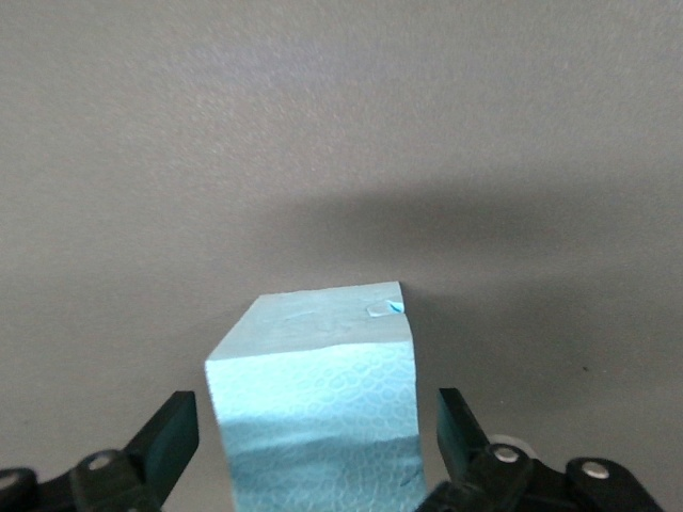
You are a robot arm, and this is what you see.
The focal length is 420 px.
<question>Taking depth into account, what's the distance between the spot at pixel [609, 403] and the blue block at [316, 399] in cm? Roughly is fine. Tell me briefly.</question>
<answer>Approximately 13 cm.</answer>
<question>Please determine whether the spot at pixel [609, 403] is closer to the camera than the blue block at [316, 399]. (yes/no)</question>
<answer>No</answer>
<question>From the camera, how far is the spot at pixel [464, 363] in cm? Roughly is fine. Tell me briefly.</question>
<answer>Roughly 17 cm.</answer>
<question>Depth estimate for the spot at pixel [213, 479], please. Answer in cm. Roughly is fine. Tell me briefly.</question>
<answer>Roughly 19 cm.</answer>
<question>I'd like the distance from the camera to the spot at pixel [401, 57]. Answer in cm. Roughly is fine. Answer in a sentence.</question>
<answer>It's roughly 15 cm from the lens.</answer>
